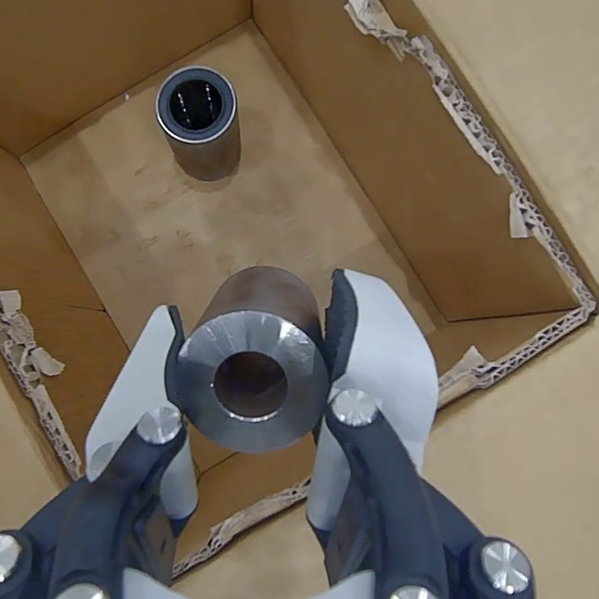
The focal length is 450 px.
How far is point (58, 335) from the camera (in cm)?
23.8
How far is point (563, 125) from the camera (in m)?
0.18
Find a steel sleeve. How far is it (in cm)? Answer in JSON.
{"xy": [255, 381], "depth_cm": 10.6}
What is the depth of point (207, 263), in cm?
34.0
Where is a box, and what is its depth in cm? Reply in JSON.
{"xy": [508, 40], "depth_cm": 18.0}
